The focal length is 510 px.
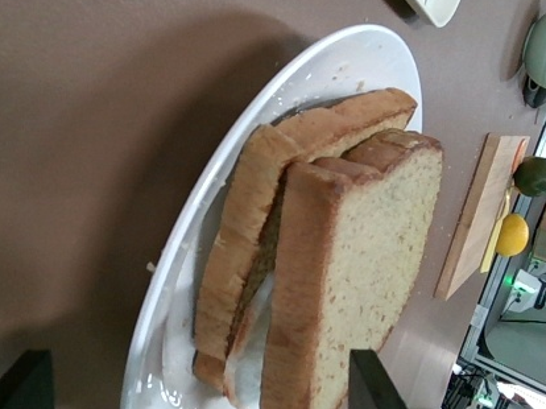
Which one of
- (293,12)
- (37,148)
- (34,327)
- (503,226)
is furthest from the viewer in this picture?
(503,226)

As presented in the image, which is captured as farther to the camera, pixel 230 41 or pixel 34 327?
pixel 230 41

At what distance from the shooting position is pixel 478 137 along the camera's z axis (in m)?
0.634

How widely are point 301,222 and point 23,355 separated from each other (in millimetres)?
88

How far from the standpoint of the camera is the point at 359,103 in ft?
0.679

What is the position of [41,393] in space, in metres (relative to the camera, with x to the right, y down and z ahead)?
(-0.065, 0.053, 0.142)

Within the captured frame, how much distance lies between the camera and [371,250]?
19.5 cm

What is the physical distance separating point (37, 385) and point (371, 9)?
231 millimetres

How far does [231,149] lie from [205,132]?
48 millimetres

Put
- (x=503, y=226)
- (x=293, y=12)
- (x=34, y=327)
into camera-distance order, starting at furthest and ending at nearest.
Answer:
(x=503, y=226) > (x=293, y=12) > (x=34, y=327)

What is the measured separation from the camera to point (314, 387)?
182mm

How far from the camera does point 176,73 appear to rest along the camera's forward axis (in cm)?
16.3

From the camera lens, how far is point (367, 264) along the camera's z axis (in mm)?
197

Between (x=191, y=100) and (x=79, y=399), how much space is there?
111 millimetres

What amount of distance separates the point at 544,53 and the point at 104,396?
27.27 inches

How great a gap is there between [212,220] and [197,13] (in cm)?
6.9

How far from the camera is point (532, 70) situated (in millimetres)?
702

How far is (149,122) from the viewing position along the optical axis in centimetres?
16.1

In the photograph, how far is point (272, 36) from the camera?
202mm

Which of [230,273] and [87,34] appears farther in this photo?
[230,273]

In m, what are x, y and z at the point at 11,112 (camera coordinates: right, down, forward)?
(-0.064, -0.023, 0.120)

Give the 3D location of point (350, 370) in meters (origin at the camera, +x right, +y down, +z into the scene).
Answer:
(0.021, 0.046, 0.149)

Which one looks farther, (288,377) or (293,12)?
(293,12)
